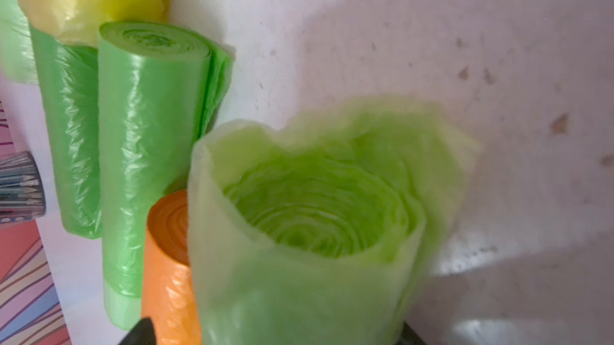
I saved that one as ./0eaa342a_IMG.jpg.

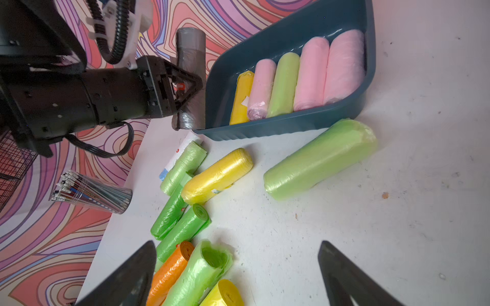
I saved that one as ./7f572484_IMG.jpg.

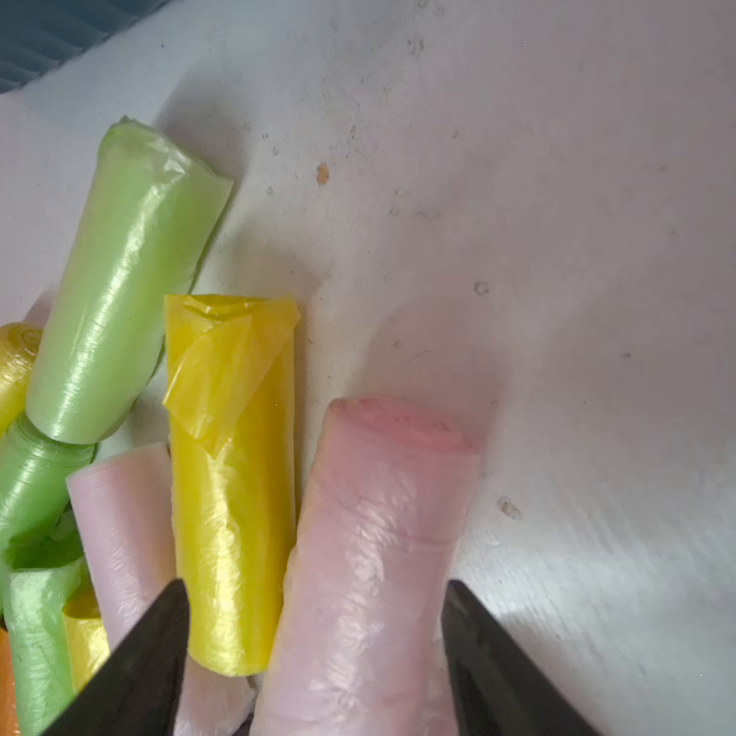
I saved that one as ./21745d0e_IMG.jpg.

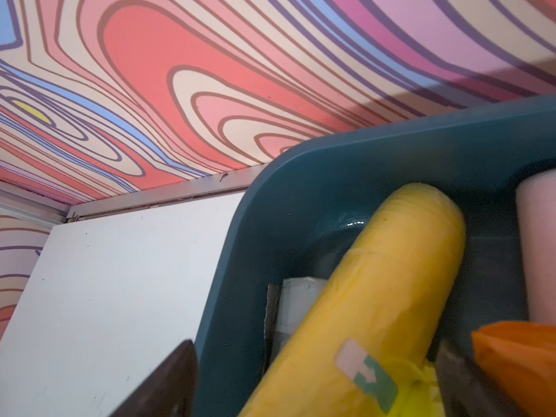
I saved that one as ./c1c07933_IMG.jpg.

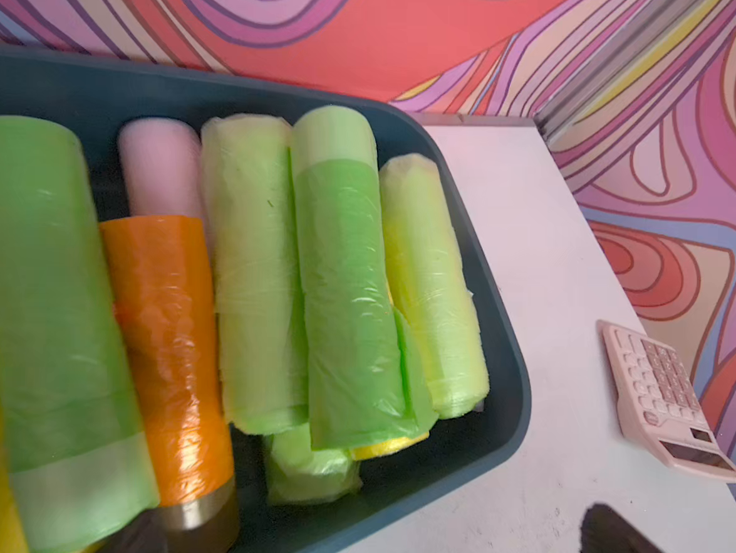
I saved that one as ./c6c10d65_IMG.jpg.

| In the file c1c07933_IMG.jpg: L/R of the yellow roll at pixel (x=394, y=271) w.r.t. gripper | right |
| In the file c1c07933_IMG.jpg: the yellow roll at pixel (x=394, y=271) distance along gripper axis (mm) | 40 |
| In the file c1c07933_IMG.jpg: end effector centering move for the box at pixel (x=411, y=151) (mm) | 45 to the right and 38 up |
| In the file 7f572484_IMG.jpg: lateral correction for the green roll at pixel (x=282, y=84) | right |
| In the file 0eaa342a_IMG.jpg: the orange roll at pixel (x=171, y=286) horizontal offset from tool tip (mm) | 35 to the left |
